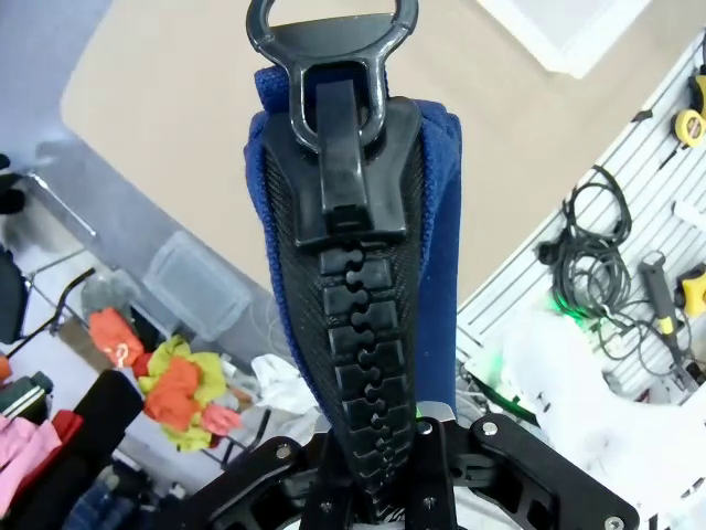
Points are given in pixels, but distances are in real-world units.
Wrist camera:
Prompt: Any idea how far the point at (55, 467) is from the point at (611, 92)?
Response: approximately 1.538 m

Prompt: Depth reading at the point at (698, 205)?
Response: approximately 0.547 m

Prompt: The point at (493, 245) is how far from the camera?
Response: approximately 0.463 m

Prompt: the point at (598, 341) further than 0.5 m from cam
Return a boolean.
Response: true

Prompt: how far apart the point at (493, 245) and the point at (598, 341)
Response: approximately 0.316 m

Prompt: Determine the distance from the point at (674, 311) to the point at (698, 205).
Response: approximately 0.208 m

